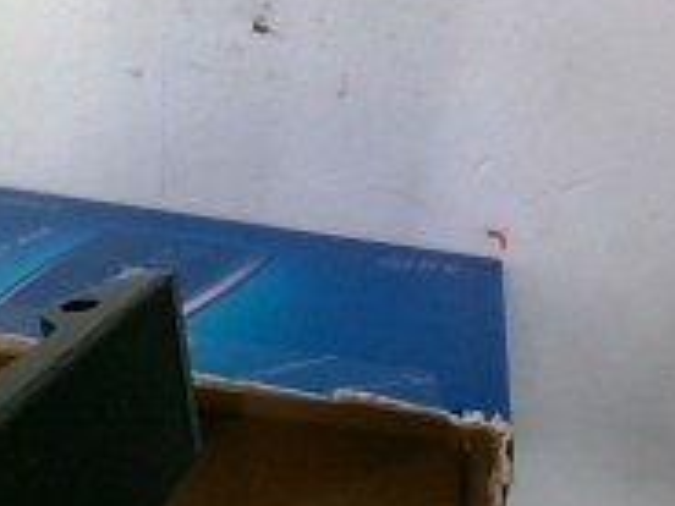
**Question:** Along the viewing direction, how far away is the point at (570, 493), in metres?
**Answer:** approx. 0.377 metres

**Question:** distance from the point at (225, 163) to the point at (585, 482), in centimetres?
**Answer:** approx. 22.8 centimetres

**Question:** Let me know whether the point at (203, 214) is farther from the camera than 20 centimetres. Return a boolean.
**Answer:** true

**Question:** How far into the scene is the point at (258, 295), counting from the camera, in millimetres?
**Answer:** approx. 276 millimetres

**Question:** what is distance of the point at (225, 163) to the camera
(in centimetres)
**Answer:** approx. 36.8 centimetres

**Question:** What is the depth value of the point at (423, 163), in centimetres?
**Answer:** approx. 35.2 centimetres

